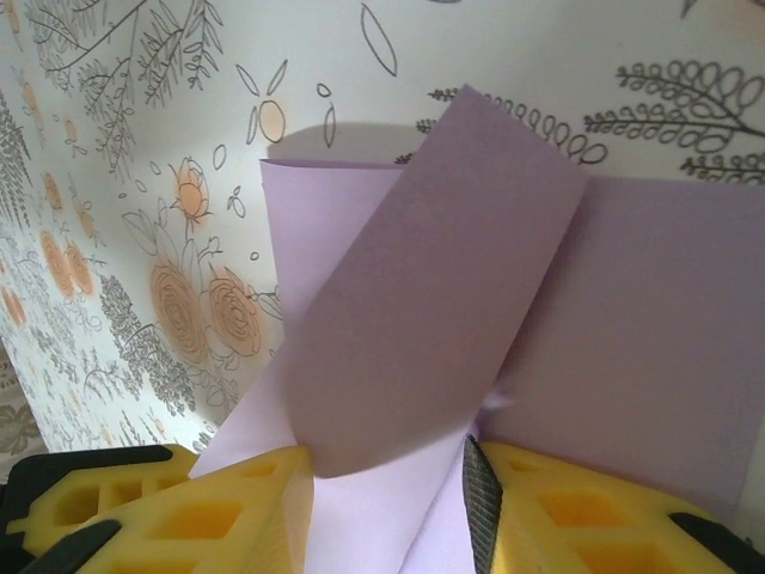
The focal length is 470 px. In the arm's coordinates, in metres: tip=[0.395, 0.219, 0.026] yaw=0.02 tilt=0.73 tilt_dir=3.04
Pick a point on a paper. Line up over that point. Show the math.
Paper: at (478, 299)
Spot straight below the gripper: (392, 464)
Gap right in the image ~ 0.014 m
Gap up in the image ~ 0.037 m
Image right, in the arm's axes = (cos(yaw), sin(yaw)) = (cos(0.02), sin(0.02)) = (1.000, 0.020)
Image up, in the arm's axes = (-sin(yaw), cos(yaw)) = (-0.020, 1.000)
Move = gap right * image right + gap up * image up = 0.014 * (1.000, 0.020) + 0.037 * (-0.020, 1.000) = (0.013, 0.037) m
Goal = tip + move = (0.395, 0.219) + (0.013, 0.037) = (0.408, 0.256) m
Distance to move = sqrt(0.013**2 + 0.037**2) = 0.039 m
Already lined up (within 0.02 m)? 0.039 >= 0.02, so no
